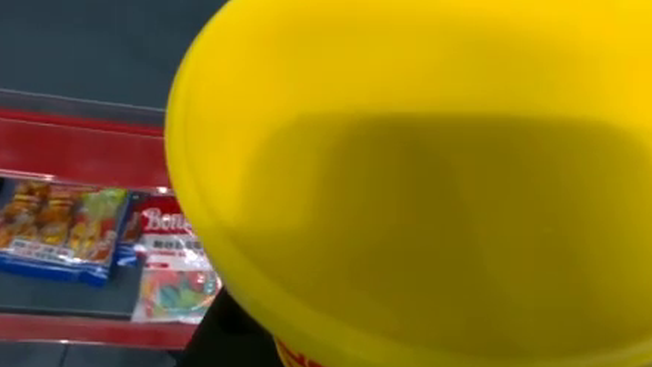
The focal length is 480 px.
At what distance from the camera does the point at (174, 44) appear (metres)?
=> 0.306m.
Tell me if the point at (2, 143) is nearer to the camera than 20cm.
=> No.
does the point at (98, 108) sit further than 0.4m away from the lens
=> No.
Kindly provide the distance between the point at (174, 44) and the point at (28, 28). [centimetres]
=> 8.1cm.
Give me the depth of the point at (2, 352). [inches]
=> 36.9in.
